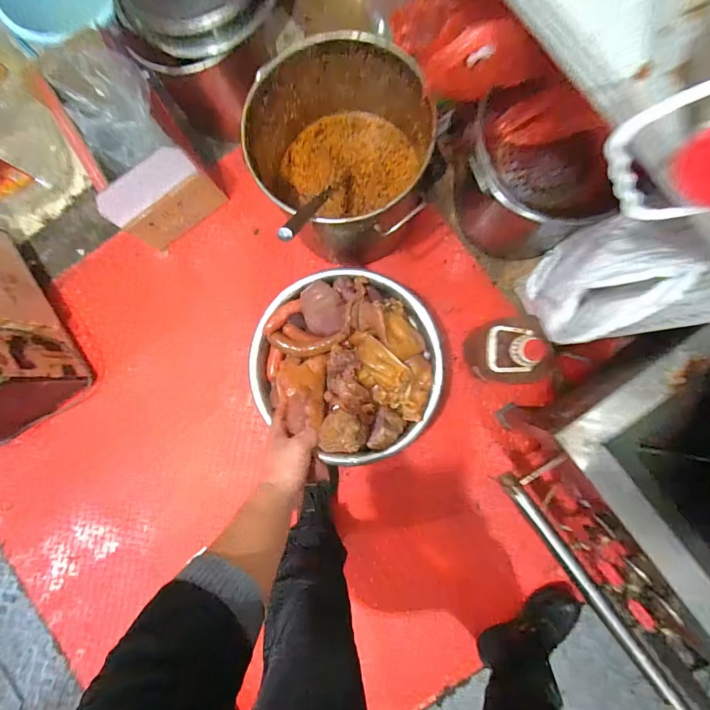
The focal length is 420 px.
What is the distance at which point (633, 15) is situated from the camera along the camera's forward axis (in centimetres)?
45.0

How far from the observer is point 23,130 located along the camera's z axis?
43.16 inches

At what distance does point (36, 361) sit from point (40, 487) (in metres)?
0.41

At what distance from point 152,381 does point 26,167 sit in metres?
0.66

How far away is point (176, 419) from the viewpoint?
1.18 m

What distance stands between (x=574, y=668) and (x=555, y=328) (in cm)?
96.4

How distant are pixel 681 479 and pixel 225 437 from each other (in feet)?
3.35

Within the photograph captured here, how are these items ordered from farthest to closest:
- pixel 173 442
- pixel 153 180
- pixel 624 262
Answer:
pixel 173 442 → pixel 153 180 → pixel 624 262

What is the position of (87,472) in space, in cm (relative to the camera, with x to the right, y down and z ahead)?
(-74.8, 32.9, 116.3)

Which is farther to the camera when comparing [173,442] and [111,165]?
[173,442]

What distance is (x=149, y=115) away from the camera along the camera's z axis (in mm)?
821

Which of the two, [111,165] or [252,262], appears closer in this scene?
[111,165]

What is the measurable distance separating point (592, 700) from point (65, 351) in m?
1.58

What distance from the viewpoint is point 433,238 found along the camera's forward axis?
3.584ft

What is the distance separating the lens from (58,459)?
1.15 metres

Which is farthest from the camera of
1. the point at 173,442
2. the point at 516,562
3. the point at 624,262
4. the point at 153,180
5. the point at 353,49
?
the point at 173,442

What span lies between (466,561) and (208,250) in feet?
3.53

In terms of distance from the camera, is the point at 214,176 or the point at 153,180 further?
the point at 214,176

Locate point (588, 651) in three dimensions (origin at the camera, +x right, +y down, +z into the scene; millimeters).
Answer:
(578, 735, 1032)

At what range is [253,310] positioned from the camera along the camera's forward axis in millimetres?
1154

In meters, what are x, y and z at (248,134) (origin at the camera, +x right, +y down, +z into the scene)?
(-0.201, -0.413, 0.781)

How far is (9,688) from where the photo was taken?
1120mm

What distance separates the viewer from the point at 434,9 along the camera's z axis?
0.74 meters
